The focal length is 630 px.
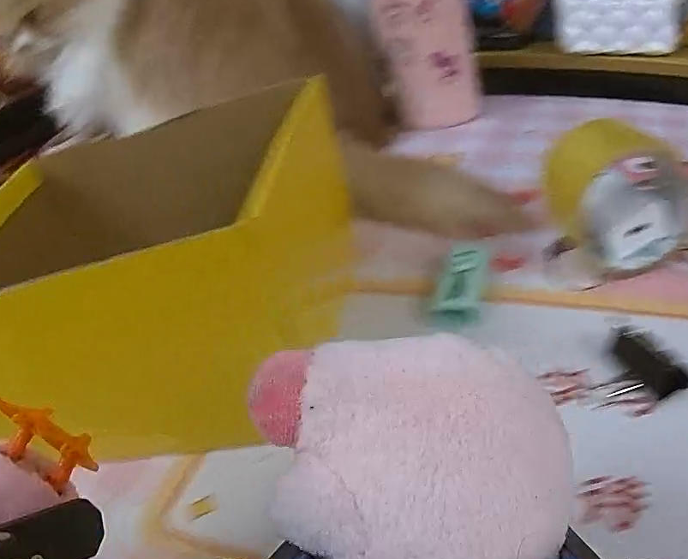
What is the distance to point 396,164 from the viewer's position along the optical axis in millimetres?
473

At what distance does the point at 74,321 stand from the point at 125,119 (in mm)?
368

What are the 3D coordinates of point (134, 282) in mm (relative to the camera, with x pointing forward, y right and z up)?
(254, -86, 1)

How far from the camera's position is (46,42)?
547mm

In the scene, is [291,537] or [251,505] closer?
[291,537]

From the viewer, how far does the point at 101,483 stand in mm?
313

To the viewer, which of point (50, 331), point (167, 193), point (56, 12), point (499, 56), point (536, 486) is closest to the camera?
point (536, 486)

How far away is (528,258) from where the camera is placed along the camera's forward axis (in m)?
0.390

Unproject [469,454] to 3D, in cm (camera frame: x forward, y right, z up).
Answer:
(11.1, 2.3, -3.2)

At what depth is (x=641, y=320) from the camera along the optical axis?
1.046 feet

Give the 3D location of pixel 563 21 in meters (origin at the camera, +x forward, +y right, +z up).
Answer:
(0.600, 0.215, 0.276)

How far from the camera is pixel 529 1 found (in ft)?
2.163

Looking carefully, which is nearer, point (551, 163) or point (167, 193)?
point (551, 163)

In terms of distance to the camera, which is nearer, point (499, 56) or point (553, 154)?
point (553, 154)

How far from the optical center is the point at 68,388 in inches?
11.51

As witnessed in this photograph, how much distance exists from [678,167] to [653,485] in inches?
7.22

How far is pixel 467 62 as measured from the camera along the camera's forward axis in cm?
58.5

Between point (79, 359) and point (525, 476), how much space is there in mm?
232

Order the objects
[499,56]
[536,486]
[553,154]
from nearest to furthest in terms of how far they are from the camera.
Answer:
[536,486] < [553,154] < [499,56]

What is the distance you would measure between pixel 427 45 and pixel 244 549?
0.468 m

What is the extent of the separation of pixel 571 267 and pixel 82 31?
480mm

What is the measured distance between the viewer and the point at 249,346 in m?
0.272

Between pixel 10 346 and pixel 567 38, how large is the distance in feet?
1.905
